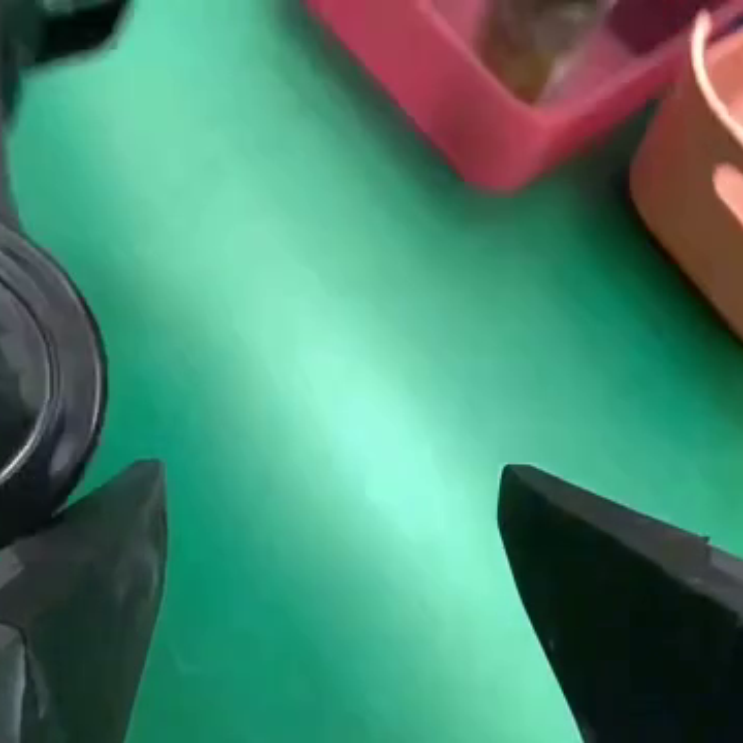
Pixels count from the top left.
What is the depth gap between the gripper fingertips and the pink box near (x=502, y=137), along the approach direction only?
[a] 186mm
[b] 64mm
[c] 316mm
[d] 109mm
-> a
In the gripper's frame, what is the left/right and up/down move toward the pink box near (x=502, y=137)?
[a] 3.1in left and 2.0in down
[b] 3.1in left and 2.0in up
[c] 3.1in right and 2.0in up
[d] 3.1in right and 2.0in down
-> c
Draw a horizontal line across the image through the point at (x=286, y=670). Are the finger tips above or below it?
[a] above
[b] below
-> a
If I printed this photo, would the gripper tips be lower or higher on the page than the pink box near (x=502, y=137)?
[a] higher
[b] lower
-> b
